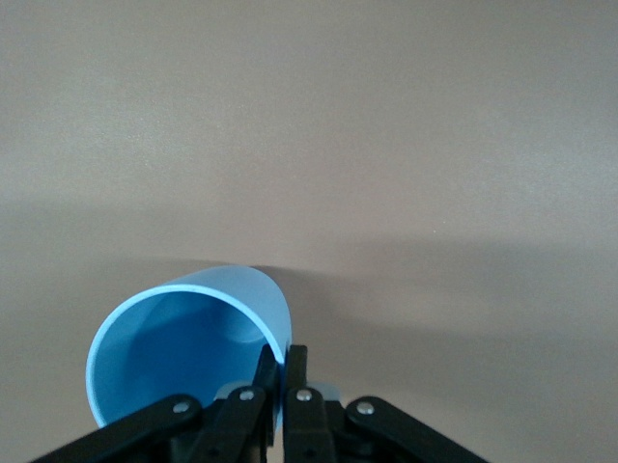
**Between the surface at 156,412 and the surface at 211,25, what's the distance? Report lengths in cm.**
21.5 centimeters

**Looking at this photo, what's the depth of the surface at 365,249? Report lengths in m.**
0.240 meters

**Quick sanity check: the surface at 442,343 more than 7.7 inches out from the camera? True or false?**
true

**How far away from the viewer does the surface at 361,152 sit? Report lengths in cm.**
23.2 centimeters

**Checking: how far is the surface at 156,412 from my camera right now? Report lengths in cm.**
10.7 centimeters

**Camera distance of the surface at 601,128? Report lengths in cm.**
22.6 centimeters

